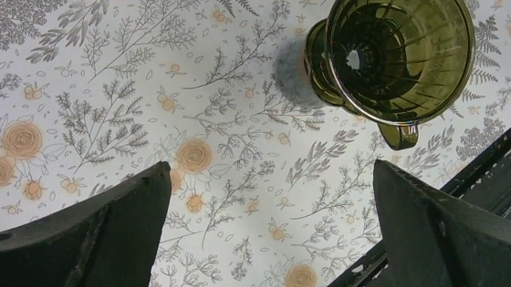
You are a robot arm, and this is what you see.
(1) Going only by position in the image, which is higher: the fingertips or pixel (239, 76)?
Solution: In the image, pixel (239, 76) appears higher than the fingertips.
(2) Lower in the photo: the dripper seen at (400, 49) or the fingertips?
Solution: In the photo, the fingertips appear lower than the dripper seen at (400, 49).
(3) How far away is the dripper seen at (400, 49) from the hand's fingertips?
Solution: About 7.5in straight-line.
